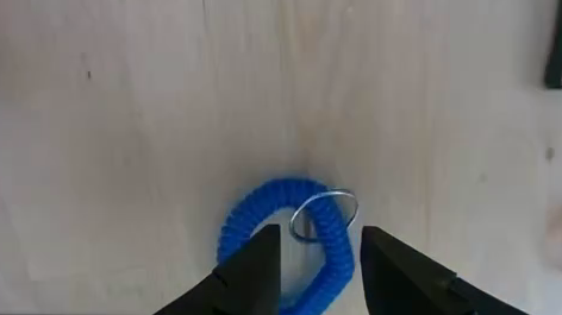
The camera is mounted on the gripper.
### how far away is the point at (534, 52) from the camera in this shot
12.9 centimeters

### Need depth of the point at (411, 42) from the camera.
12.5 centimeters

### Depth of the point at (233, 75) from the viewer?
12.3 centimeters

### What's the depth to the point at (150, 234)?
13.2 centimeters

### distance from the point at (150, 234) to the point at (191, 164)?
2.9 centimeters

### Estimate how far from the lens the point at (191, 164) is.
12.8 centimeters

